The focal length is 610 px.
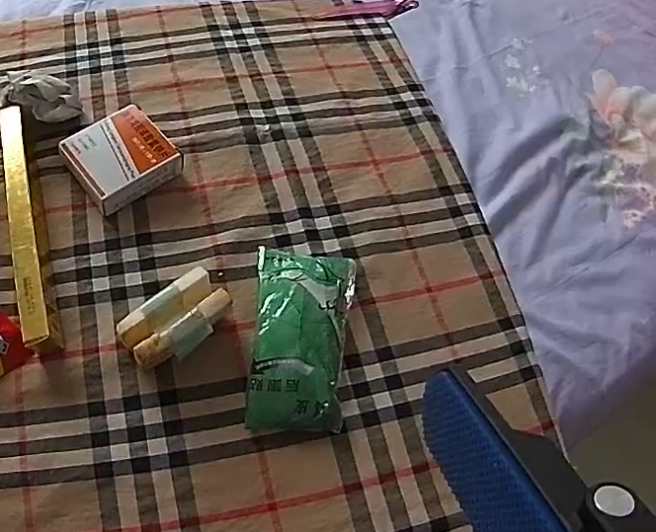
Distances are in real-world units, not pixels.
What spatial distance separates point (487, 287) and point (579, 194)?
0.475 meters

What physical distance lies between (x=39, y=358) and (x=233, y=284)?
100mm

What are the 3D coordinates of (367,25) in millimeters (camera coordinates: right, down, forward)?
(35, -176, 429)

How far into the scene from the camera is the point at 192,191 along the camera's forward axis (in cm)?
32.0

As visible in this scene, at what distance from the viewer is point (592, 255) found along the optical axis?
2.200ft

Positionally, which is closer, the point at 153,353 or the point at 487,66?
the point at 153,353

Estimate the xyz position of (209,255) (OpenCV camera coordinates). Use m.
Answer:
(-0.059, -0.005, 0.299)

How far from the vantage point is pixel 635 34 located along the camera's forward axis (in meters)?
0.892

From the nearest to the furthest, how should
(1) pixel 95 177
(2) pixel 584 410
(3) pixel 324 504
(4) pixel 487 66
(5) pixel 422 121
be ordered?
(3) pixel 324 504 < (1) pixel 95 177 < (5) pixel 422 121 < (2) pixel 584 410 < (4) pixel 487 66

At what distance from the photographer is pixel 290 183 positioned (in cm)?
33.3

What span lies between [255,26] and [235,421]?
282mm

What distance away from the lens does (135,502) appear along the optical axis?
0.759ft

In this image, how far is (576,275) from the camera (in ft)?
2.135

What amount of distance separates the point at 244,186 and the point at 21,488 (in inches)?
7.61

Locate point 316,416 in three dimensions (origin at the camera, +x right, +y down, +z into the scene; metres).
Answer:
(-0.003, 0.065, 0.259)

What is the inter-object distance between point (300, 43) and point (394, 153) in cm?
11.3

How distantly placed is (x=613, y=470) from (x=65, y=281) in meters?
1.143

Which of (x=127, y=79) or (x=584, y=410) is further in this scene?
(x=584, y=410)

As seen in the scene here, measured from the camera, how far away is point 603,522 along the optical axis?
0.251ft

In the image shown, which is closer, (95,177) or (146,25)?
(95,177)

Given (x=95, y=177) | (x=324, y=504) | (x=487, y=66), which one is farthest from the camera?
(x=487, y=66)

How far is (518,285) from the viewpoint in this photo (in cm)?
62.9

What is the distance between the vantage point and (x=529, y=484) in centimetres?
8.9
